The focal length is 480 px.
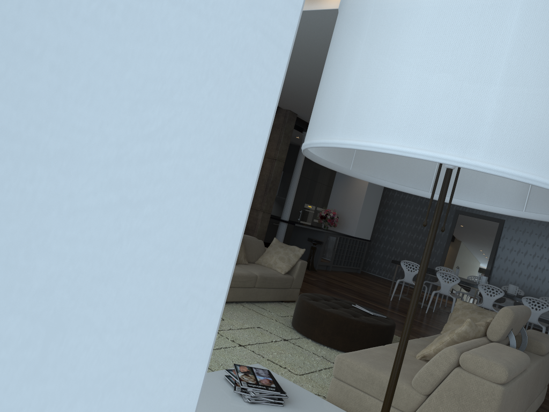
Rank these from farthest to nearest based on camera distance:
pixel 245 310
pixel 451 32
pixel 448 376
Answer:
pixel 245 310
pixel 448 376
pixel 451 32

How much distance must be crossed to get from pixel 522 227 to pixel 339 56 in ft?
39.4

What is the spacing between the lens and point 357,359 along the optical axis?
3.09 metres

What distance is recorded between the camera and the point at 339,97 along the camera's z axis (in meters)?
0.95

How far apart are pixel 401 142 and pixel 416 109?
6cm

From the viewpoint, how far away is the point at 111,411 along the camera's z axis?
23cm

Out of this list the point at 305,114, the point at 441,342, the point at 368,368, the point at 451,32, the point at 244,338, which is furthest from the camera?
the point at 305,114

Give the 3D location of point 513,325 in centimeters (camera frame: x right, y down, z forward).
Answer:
(169, 85, 336)

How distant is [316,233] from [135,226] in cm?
1096

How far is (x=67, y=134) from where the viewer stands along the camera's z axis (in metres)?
0.19

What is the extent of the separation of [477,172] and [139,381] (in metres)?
1.36

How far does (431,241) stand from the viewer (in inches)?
43.7

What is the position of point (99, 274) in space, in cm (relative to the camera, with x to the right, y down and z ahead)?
(-8, 3, 21)

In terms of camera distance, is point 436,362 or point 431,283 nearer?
point 436,362

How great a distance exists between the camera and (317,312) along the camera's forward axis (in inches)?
183

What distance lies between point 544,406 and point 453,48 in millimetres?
4921

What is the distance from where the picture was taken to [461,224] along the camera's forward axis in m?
12.2

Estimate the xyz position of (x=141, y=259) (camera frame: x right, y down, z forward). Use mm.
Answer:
(-64, 26, 229)

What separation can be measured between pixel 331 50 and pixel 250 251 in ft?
17.4

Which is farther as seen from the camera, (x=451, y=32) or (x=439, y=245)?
(x=439, y=245)

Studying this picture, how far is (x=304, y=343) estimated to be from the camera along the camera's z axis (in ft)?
14.7

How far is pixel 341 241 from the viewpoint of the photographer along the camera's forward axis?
11.7 metres

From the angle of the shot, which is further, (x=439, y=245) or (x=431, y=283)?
(x=439, y=245)
